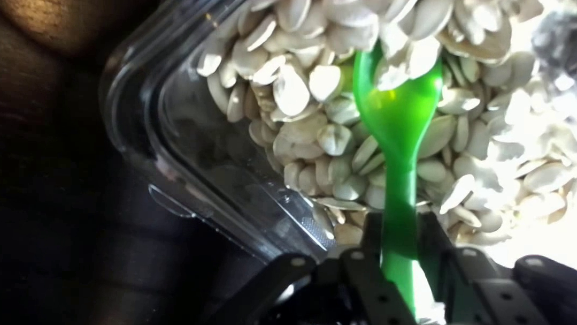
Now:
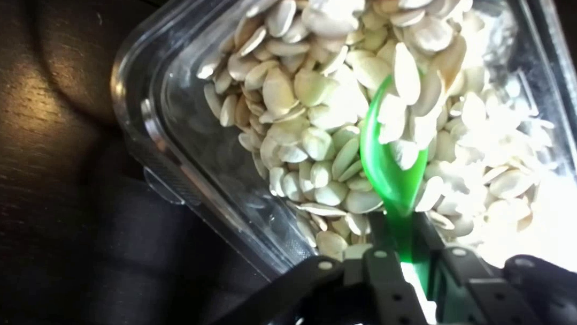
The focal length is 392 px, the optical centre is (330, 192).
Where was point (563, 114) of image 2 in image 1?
out of view
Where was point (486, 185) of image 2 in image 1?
[520, 178]
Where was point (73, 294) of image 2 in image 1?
[84, 255]
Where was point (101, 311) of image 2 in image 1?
[114, 270]
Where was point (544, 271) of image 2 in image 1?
on the gripper
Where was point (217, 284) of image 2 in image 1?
[227, 248]
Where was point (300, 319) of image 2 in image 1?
on the gripper
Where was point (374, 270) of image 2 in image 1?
on the gripper
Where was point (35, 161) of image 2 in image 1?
[27, 129]
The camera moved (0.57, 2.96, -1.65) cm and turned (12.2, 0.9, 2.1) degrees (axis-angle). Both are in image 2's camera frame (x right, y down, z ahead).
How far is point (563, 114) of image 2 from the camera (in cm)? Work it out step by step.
Same point in image 1: out of view, so can't triangulate
Depth by eye ≈ 15.4 cm
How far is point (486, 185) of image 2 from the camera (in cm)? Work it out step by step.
Same point in image 1: (520, 178)
Lens distortion: small
With the camera's turn undone = (520, 178) rotated by (-12.2, -0.9, -2.1) degrees = (516, 255)
Shift in y = 255 - 185 = 70 px
Pixels from centre = 255 - 192 = 63 px
Depth = (focal length × move down - pixels from centre × move ahead) / shift = (392 × 2.96 - 63 × (-1.65)) / 70 = (1160.32 - (-103.95)) / 70 = 1264.27 / 70 = 18.1 cm
